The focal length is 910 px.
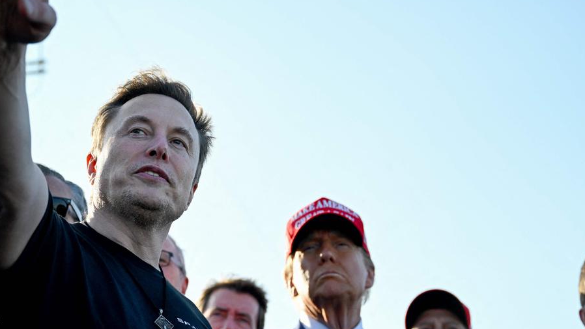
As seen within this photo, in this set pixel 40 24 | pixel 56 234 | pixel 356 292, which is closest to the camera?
pixel 40 24

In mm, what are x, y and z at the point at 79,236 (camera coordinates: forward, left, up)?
(2732, 634, -214)

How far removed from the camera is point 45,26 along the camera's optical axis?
2029mm

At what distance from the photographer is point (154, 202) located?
2996 millimetres

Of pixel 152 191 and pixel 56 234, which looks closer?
pixel 56 234

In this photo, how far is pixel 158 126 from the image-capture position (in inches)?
127

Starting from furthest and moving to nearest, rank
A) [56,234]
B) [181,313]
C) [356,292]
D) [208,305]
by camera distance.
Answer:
[208,305] → [356,292] → [181,313] → [56,234]

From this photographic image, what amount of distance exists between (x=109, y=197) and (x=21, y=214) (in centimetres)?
85

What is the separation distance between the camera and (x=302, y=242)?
4.94 metres

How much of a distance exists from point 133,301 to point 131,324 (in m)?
0.13

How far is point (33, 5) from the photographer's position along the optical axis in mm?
2008

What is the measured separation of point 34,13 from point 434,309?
4326mm

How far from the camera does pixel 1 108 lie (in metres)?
2.09

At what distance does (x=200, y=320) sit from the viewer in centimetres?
304

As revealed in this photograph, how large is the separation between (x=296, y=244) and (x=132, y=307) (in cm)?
238

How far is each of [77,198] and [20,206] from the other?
7.12 feet

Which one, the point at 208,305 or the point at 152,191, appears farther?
the point at 208,305

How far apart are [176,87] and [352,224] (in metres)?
1.74

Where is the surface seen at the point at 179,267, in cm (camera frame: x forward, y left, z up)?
(578, 71, -65)

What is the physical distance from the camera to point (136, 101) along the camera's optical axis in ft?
10.9

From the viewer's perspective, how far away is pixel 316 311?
4703 mm

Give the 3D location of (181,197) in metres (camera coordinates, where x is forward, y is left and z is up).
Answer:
(3.13, 0.38, -0.11)

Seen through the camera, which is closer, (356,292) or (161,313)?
(161,313)
